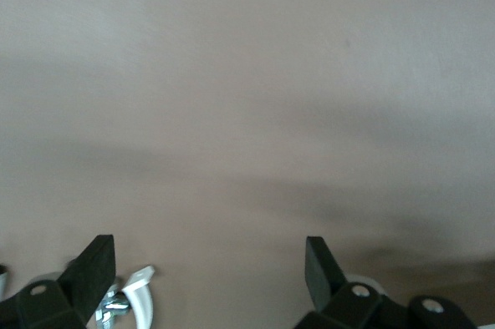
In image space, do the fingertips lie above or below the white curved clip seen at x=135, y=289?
Above.
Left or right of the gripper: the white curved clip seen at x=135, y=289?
Left.
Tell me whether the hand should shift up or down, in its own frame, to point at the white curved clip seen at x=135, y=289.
Down.
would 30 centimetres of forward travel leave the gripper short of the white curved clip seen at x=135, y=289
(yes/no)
No.
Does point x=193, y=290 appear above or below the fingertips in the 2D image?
Below.
